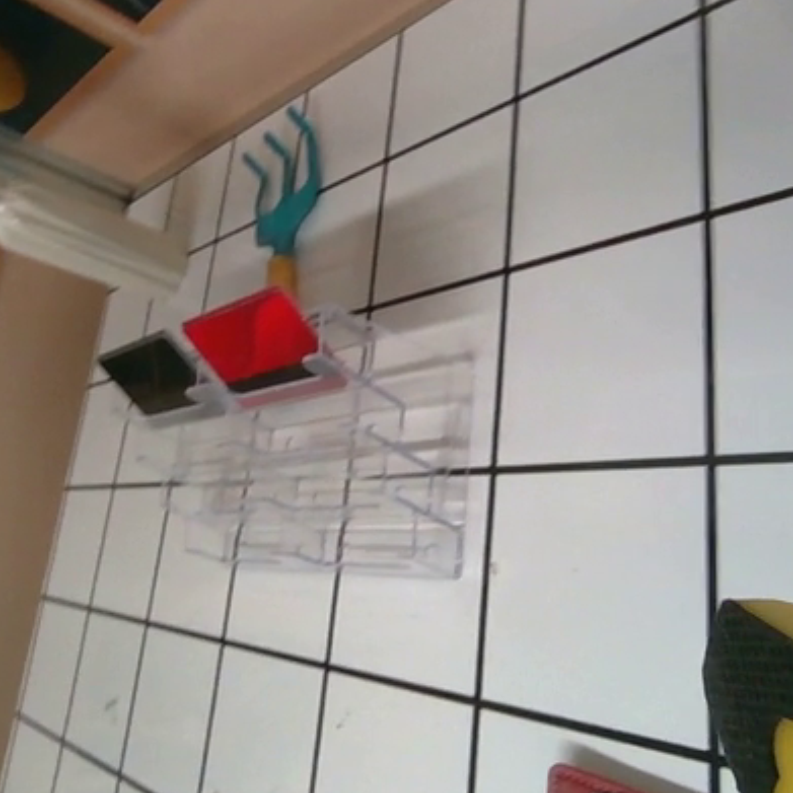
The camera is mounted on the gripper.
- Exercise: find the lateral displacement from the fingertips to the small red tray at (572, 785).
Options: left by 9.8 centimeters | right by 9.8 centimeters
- right by 9.8 centimeters
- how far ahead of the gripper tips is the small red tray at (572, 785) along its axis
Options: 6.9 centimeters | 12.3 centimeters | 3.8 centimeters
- 12.3 centimeters
